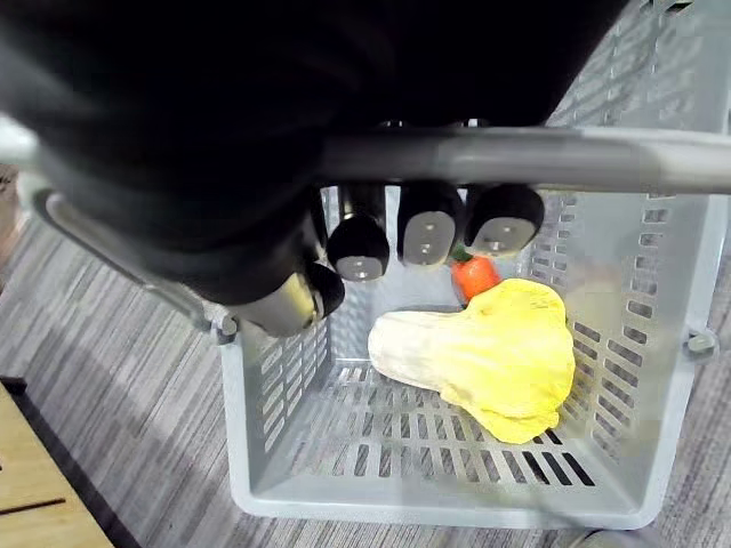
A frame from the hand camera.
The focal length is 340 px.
What's the z-distance of the point at <412, 492> from the camera, in centimetres? Answer in a sentence.

The point at <412, 492> sits 23.0 cm from the camera.

which is deeper the point at <77, 352> or the point at <667, 339>
Answer in a sentence.

Measured from the camera, the farther of the point at <77, 352> and the point at <667, 339> is the point at <77, 352>.

Find the real distance, not the image one, between the point at <412, 492> and the point at <77, 352>. In centimetres, please. Answer in a sentence.

Going straight from the point at <412, 492> to the point at <77, 352> covers 106.1 cm.

So which is further, the point at <635, 493> or the point at <67, 154>? Answer in a sentence.

Looking at the point at <635, 493> and the point at <67, 154>, the one further back is the point at <635, 493>.

At what distance from the camera does the point at <235, 530> appear, in centimetres? Answer in a sentence.

From where the picture was taken, the point at <235, 530> is about 71.5 cm away.

